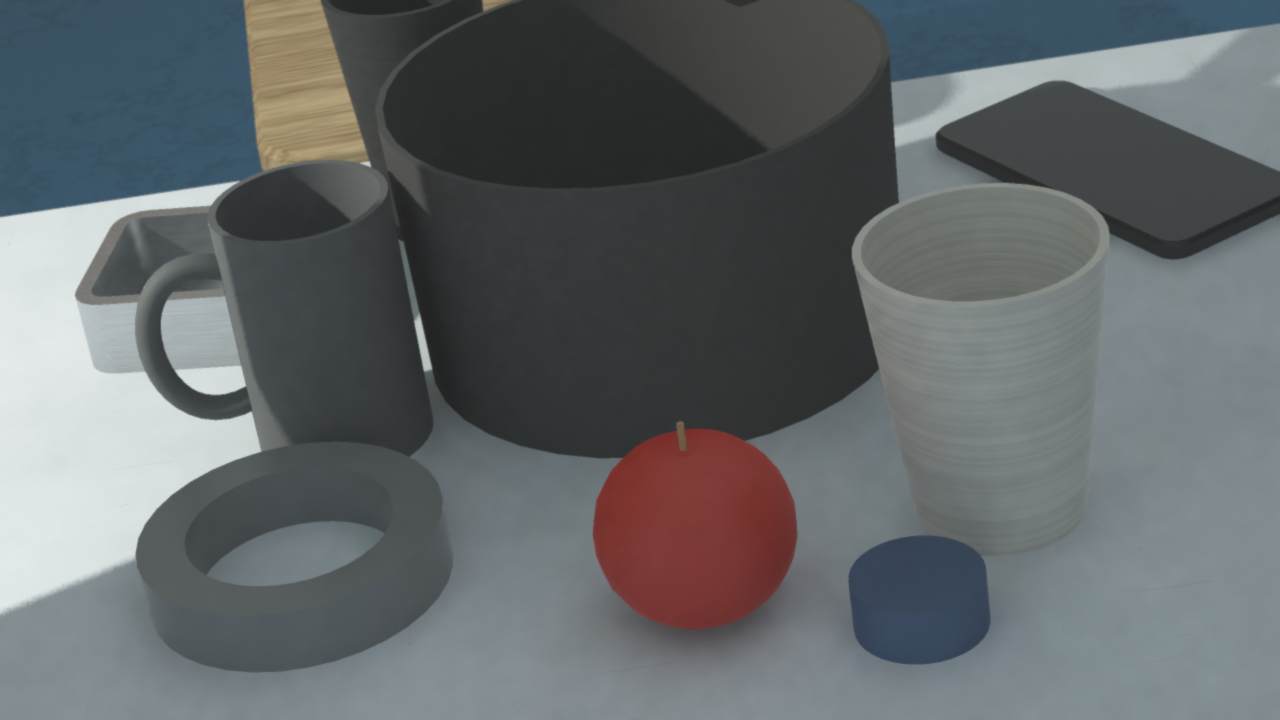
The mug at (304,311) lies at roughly 105.3 centimetres from the camera.
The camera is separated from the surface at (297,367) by 106.6 centimetres.
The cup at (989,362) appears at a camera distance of 93.9 centimetres.
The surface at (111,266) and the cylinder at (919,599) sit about 43.3 centimetres from each other.
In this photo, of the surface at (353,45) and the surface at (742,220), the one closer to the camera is the surface at (742,220).
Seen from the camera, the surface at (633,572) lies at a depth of 94.7 centimetres.
